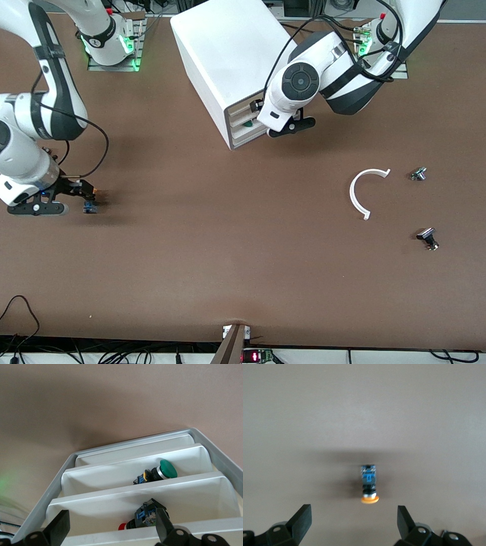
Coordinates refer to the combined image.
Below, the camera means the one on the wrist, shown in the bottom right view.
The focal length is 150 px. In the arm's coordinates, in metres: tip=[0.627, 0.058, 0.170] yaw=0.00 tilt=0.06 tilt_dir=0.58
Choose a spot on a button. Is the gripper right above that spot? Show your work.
Button: pixel (369, 487)
Going straight down, the gripper lands at: (356, 475)
Offset right in the picture ~ 0.027 m
Offset up in the picture ~ -0.020 m
Picture right, in the arm's axes = (cos(yaw), sin(yaw)) = (cos(0.00), sin(0.00)) = (1.000, 0.000)
Picture up, in the arm's axes = (-sin(yaw), cos(yaw)) = (0.000, 1.000)
Move = offset right * picture right + offset up * picture up = 0.027 * (1.000, 0.000) + (-0.020) * (0.000, 1.000) = (0.027, -0.020) m
New position = tip + move = (0.627, 0.058) + (0.027, -0.020) = (0.654, 0.038) m
Distance to move = sqrt(0.027**2 + (-0.020)**2) = 0.034 m
Lined up (within 0.02 m)? 0.034 >= 0.02, so no
